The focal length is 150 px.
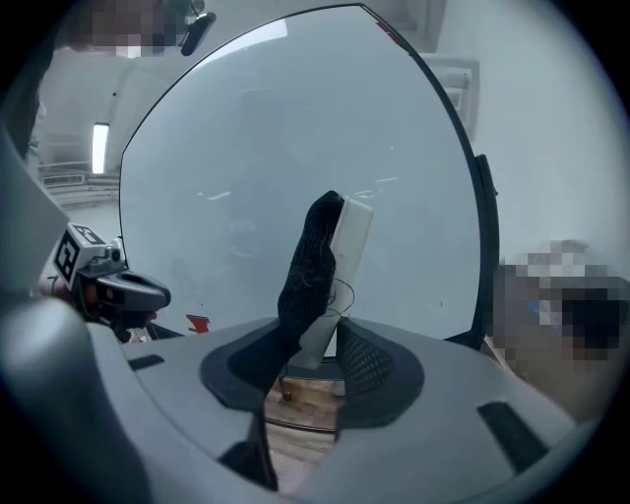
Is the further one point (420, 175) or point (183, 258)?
point (183, 258)

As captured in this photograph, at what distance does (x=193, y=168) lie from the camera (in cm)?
24.8

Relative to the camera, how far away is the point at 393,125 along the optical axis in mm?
173

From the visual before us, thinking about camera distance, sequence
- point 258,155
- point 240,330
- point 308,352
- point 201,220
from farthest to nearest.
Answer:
point 201,220
point 258,155
point 308,352
point 240,330

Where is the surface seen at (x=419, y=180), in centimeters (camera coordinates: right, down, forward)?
(15.2, -9.9, 18.0)

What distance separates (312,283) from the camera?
0.297 ft

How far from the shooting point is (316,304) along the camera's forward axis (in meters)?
0.09

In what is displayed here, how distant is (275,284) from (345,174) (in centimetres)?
21.0

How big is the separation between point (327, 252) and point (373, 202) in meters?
0.15

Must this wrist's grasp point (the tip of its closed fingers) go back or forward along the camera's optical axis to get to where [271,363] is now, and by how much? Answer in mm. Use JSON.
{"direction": "back", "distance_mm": 25}

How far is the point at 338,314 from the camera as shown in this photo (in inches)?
3.79

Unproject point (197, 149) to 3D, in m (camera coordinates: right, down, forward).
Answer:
(-0.261, -0.219, 0.240)

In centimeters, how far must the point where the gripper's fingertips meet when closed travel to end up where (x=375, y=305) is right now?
15.9

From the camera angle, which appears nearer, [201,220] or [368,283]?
[368,283]

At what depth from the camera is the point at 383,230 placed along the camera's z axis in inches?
7.97

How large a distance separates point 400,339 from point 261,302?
251 millimetres

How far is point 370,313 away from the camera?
0.22 metres

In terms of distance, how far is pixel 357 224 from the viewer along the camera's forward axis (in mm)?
97

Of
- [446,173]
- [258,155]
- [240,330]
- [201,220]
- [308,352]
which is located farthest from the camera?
[201,220]

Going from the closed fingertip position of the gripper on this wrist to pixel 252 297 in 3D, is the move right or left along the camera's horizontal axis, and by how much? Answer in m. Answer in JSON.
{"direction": "left", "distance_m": 0.113}

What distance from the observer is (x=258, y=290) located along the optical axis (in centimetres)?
25.7

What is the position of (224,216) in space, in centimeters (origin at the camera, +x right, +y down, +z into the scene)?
(-16.8, -6.0, 24.8)

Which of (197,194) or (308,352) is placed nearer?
(308,352)

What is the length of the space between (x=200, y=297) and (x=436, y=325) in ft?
1.63

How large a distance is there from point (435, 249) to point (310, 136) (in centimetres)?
25.9

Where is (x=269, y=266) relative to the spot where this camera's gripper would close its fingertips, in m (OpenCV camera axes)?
(-0.072, -0.022, 0.139)

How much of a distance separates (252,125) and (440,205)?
341 mm
